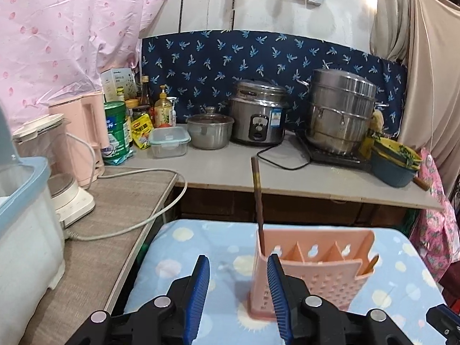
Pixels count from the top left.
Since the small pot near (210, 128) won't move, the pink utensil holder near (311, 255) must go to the left in the image to meet it.
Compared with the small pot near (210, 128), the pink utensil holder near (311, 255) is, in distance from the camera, closer.
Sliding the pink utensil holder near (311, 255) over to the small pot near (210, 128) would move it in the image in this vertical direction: up.
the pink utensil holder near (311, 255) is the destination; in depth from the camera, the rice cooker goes closer
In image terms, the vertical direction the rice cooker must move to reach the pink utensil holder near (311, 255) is down.
